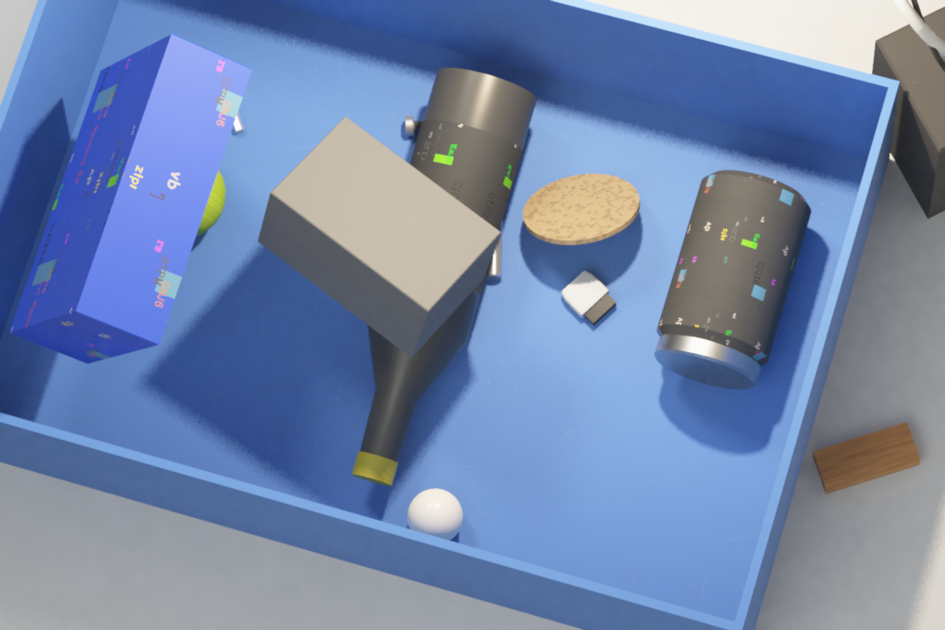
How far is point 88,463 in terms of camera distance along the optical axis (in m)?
2.330

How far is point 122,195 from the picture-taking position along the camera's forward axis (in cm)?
224.9

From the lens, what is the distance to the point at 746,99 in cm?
240.1

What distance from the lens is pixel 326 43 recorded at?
8.224 feet

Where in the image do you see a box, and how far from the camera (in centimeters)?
(378, 236), 229.5 centimeters

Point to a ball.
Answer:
(435, 514)

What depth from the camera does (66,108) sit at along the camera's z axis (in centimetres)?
247.1

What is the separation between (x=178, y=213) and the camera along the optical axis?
7.430 feet

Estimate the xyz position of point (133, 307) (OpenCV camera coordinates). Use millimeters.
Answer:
(-229, -5, 2244)

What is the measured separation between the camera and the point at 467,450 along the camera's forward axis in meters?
2.414

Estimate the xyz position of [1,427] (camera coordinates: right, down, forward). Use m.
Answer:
(-0.325, 0.078, 2.293)

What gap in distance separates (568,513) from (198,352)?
29.9 cm

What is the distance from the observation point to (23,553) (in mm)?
2422

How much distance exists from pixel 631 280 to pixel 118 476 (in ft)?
1.322

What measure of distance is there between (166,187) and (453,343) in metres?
0.252

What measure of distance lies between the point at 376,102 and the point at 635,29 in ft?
0.823
